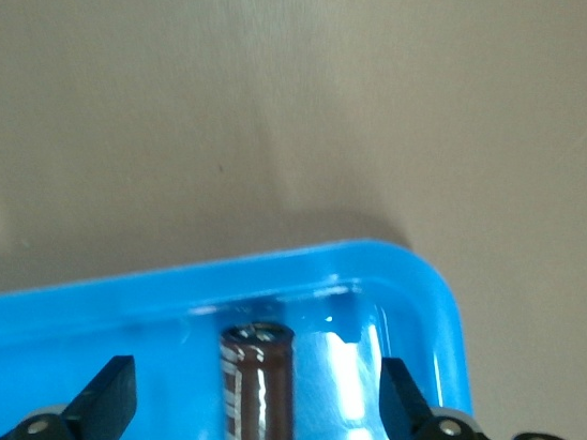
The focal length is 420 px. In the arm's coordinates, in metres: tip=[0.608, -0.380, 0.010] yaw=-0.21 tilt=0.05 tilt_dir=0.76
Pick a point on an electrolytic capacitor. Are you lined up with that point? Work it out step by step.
Electrolytic capacitor: pixel (256, 399)
Spot straight below the gripper: (258, 379)
Gap right in the picture ≈ -0.001 m
Gap up in the picture ≈ -0.002 m
Picture right, in the arm's axes = (cos(yaw), sin(yaw)) = (cos(-0.21), sin(-0.21)) = (0.978, -0.208)
Picture up, in the arm's axes = (-sin(yaw), cos(yaw)) = (0.208, 0.978)
Move = gap right · picture right + gap up · picture up = -0.001 · (0.978, -0.208) + (-0.002) · (0.208, 0.978) = (-0.001, -0.002) m
Goal = tip + move = (0.608, -0.380) + (-0.001, -0.002) = (0.607, -0.382) m
Distance to move = √((-0.001)² + (-0.002)²) = 0.002 m
Lined up (within 0.02 m)? 0.002 < 0.02, so yes
